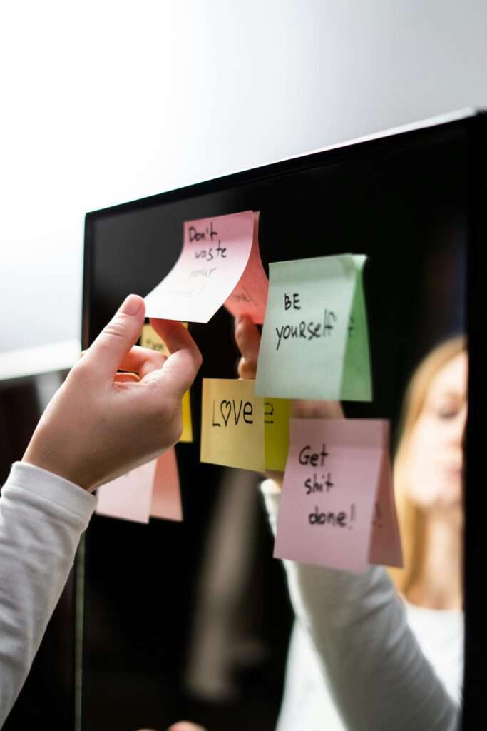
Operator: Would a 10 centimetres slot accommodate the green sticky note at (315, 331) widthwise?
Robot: yes
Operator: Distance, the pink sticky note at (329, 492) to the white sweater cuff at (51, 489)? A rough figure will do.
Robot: 15 centimetres
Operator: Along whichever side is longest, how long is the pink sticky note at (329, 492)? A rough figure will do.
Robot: 8 centimetres
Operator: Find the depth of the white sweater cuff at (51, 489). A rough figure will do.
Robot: 58 centimetres
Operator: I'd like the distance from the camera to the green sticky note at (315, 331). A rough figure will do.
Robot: 58 centimetres
